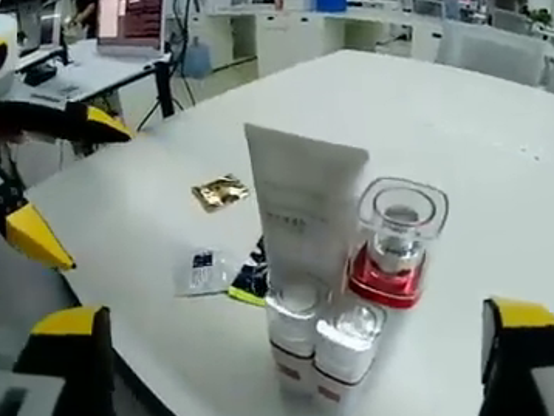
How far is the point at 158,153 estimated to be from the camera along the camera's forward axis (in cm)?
53.2

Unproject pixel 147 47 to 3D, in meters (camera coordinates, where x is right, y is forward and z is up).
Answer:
(-0.276, 0.579, 0.324)

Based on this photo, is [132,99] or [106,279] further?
[132,99]

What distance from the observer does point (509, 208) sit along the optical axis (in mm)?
350

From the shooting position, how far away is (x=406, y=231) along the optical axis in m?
0.12

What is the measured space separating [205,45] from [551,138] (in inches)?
136.75

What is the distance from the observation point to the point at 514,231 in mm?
318

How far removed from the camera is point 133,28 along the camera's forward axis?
0.59m

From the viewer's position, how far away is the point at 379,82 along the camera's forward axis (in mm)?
765

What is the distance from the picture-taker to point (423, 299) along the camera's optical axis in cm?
27.3

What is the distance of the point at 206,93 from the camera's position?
113.77 inches

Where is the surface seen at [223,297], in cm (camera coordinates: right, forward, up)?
(-5.0, 29.6, -8.5)

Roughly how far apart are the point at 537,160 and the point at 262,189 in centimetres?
54.0

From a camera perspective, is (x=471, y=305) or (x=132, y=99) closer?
(x=471, y=305)

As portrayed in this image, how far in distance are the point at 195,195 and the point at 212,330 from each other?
20.8 cm

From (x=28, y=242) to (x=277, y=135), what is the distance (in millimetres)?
149

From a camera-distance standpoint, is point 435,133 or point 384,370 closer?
point 384,370

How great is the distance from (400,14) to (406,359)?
3.04 m

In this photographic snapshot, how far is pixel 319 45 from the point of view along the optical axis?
2.42 meters

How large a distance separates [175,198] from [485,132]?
1.832ft

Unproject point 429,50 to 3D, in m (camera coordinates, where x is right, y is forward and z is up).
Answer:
(1.049, 1.869, 1.066)

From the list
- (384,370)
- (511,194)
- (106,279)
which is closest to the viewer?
(384,370)

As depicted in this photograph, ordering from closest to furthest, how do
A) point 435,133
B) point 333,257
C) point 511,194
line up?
point 333,257 → point 511,194 → point 435,133
